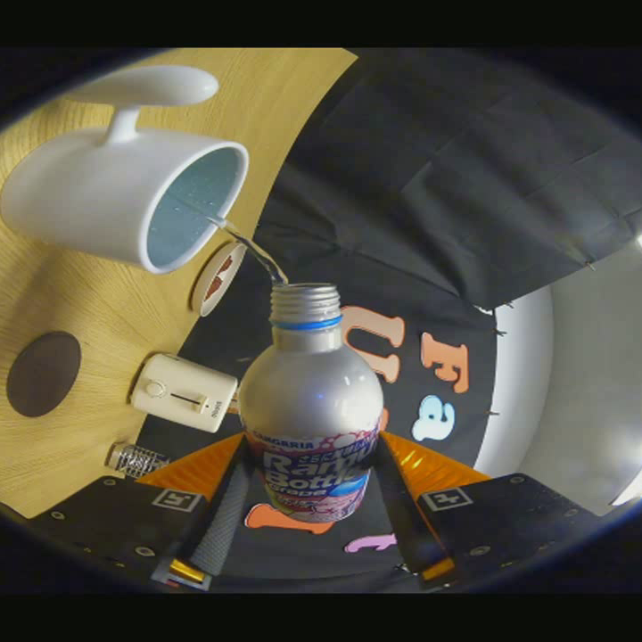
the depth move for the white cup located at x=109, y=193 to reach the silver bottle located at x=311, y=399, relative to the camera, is farther
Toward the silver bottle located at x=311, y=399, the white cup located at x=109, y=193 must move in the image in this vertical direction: down.
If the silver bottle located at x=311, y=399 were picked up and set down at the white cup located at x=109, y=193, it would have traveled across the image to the left.
